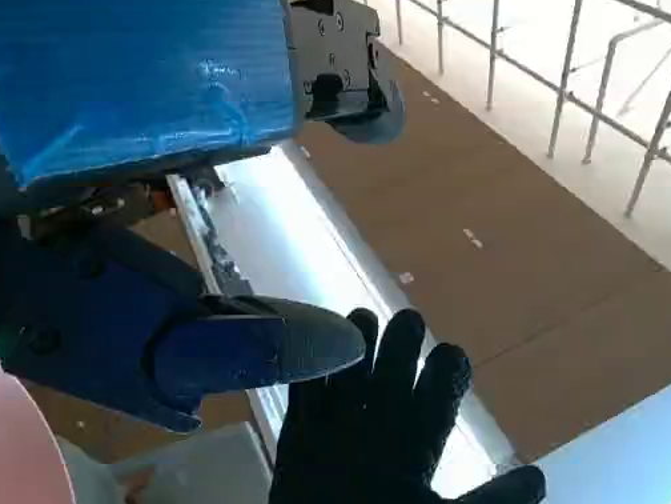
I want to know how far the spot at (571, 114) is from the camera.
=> 281.9cm
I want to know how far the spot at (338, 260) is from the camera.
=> 253.8cm
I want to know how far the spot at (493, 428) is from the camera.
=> 168.7cm
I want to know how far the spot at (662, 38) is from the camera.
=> 236.2cm
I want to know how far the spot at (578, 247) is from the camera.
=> 199.3cm
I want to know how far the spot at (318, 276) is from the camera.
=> 251.4cm
